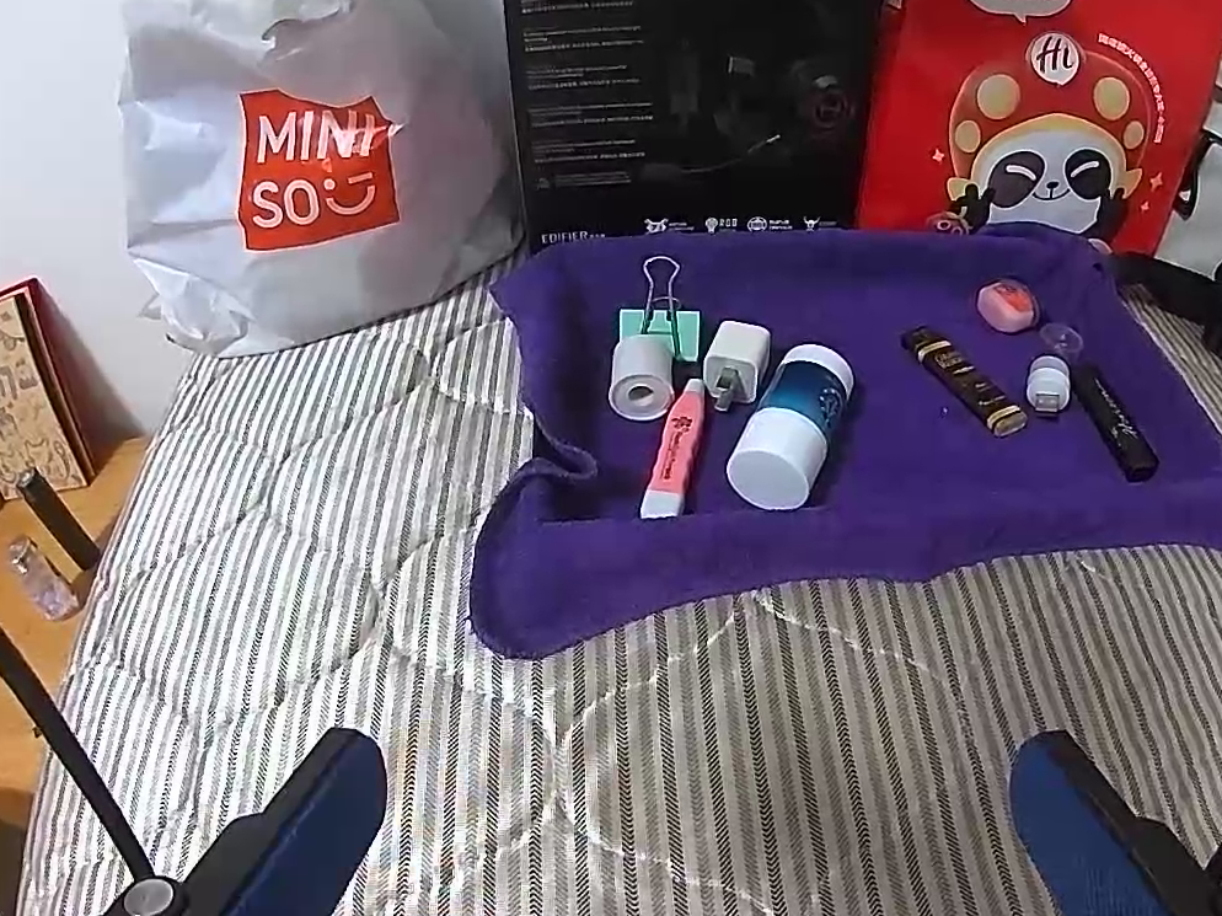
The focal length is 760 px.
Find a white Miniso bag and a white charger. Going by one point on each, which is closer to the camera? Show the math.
White Miniso bag: pixel (311, 151), depth: about 29.9 cm
White charger: pixel (741, 352), depth: about 34.8 cm
Compare the depths: 29.9 < 34.8
Closer to the camera: white Miniso bag
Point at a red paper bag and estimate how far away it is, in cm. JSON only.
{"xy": [1055, 25], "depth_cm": 33.2}
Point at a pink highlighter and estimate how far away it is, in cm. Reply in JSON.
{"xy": [680, 440], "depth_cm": 33.0}
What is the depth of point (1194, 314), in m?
0.44
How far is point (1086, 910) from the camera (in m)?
0.08
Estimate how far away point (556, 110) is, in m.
0.38
